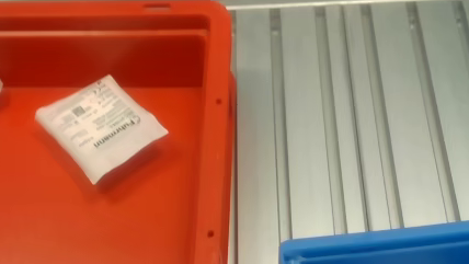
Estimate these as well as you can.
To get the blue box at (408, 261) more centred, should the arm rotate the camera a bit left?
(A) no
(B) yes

(A)

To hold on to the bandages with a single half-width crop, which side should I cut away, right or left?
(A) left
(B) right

(B)

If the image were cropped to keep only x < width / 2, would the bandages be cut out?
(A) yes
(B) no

(B)

